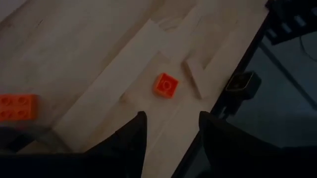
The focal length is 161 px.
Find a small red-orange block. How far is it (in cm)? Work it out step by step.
Location: (166, 84)
Endpoints: (155, 82), (175, 89)
Size in the image = √((175 - 155)² + (89 - 82)²) = 21 px
Real size ≈ 3.6 cm
Depth = focal length × real size / size in the image = 161 × 3.6 / 21 = 27.6 cm
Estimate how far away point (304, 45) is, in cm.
195.2
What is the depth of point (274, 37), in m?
0.634
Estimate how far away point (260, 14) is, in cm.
37.4
